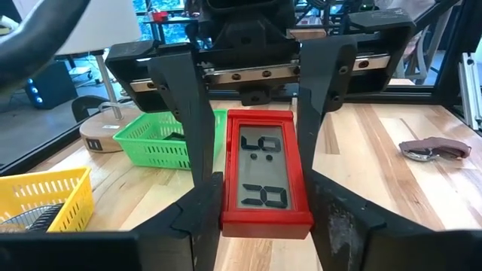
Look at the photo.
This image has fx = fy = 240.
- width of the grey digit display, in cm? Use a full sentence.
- Width-wise, the grey digit display comes in at 2.1 centimeters.
